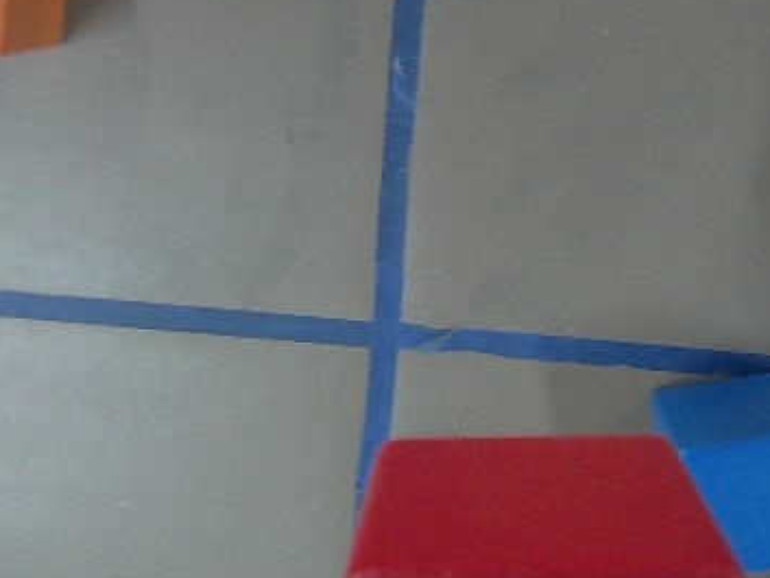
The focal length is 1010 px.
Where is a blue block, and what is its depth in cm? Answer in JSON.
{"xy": [753, 446], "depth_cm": 32.2}
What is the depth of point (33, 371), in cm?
36.7
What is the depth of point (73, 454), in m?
0.38
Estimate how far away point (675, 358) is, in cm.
36.7
